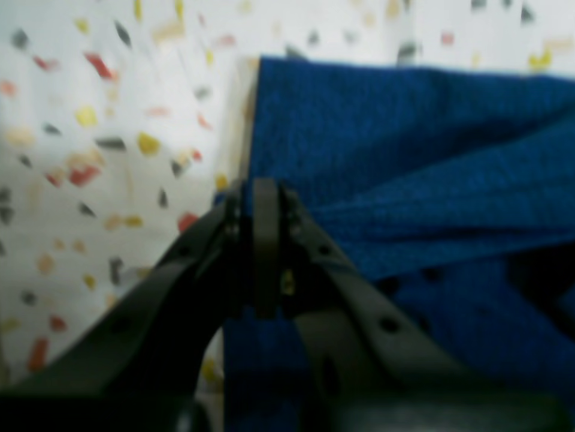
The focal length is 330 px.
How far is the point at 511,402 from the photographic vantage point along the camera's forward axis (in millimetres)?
42

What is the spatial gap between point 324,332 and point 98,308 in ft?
0.49

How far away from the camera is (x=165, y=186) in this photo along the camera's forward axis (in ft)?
0.56

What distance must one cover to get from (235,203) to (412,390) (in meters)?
0.07

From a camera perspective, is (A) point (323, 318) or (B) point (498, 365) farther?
(B) point (498, 365)

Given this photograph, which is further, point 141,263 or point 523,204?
point 141,263

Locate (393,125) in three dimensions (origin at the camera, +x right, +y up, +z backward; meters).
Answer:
(0.049, 0.043, -0.159)

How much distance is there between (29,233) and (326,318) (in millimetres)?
171

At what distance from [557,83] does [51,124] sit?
10.06 inches

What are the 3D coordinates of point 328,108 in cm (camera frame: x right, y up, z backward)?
(2.0, 5.3, -16.3)

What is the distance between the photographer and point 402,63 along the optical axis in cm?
16.8

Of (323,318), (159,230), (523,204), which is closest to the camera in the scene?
(323,318)

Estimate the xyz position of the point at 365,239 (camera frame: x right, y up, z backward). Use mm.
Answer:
(36, -11, -156)

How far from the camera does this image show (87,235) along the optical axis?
170 millimetres

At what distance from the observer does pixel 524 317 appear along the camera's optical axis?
0.590 feet

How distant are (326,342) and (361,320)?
19 millimetres

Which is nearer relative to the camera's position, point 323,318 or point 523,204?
point 323,318

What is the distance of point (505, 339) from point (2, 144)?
0.933 ft

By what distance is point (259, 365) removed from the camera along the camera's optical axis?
6.15 inches

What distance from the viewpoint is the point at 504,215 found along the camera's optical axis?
0.471 feet

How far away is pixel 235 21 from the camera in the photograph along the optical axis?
166 mm

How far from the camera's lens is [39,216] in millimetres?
164

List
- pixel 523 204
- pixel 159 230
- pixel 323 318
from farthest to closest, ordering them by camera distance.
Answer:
pixel 159 230 > pixel 523 204 > pixel 323 318
